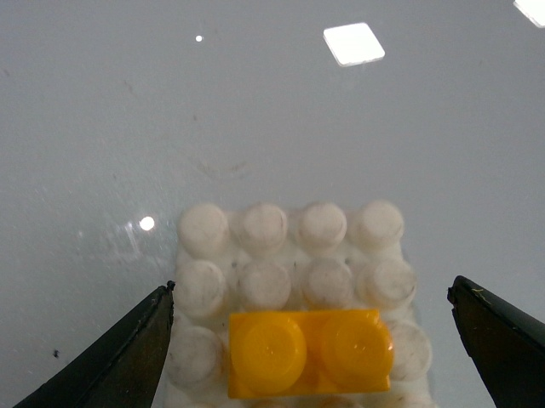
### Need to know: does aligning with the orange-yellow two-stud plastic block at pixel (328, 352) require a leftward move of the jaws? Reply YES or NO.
NO

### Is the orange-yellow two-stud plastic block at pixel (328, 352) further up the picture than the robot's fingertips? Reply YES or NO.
NO

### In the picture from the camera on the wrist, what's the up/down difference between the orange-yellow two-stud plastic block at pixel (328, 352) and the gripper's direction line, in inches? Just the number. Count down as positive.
+1.4

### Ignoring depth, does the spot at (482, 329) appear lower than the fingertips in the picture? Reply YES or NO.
YES

